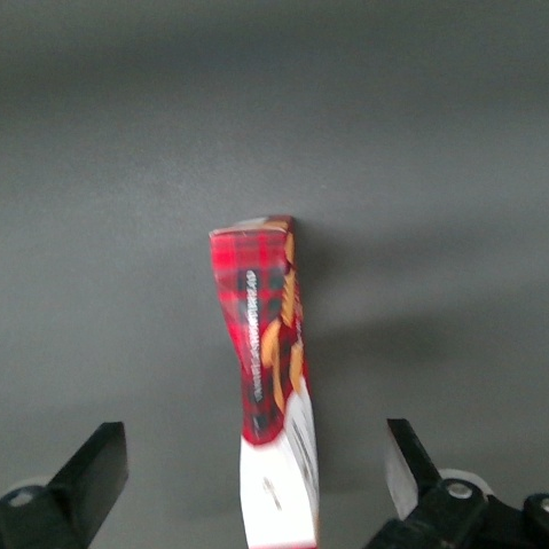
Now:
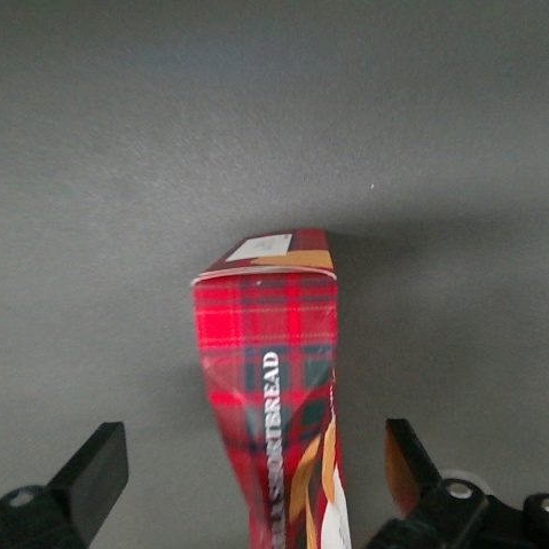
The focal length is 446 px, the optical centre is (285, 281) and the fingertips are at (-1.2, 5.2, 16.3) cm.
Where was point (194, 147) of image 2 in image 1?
[205, 161]
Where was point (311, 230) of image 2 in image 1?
[281, 215]
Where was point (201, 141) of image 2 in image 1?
[210, 159]
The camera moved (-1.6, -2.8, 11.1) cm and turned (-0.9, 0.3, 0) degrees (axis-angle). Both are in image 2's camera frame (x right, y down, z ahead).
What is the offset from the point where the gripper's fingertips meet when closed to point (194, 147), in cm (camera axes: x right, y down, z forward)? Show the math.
Match in image 1: (205, 161)
Lens distortion: small
With the camera's turn undone = (205, 161) rotated by (0.9, -0.3, 0) degrees = (202, 153)
Shift in x = 202 − 194 = 8 px, too small to triangulate
Estimated depth ≈ 21.9 cm
Right of the camera = (x − centre x) × depth / focal length = (194 − 285) × 21.9 / 446 = -4.5 cm
Down from the camera = (y − centre y) × depth / focal length = (147 − 281) × 21.9 / 446 = -6.6 cm
From the fingertips = (right, down, depth) − fingertips = (-4.5, -6.6, 21.9) − (-1.2, 5.2, 16.3) = (-3.3, -11.8, 5.6) cm
If I closed now, would that point be between the fingertips? no
